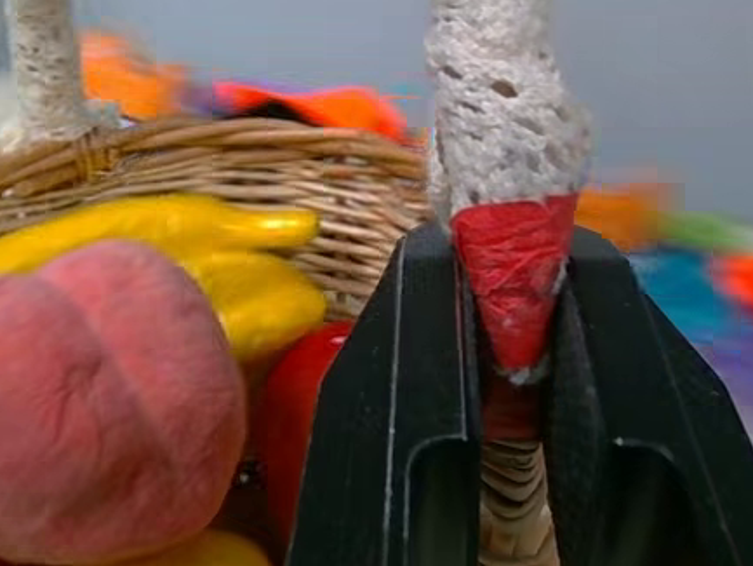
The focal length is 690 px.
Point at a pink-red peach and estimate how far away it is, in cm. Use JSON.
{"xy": [70, 394], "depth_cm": 11.0}
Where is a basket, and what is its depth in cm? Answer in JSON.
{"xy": [359, 180], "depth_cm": 25.3}
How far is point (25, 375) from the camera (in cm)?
10.8
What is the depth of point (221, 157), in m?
0.247
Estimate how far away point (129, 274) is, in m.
0.129
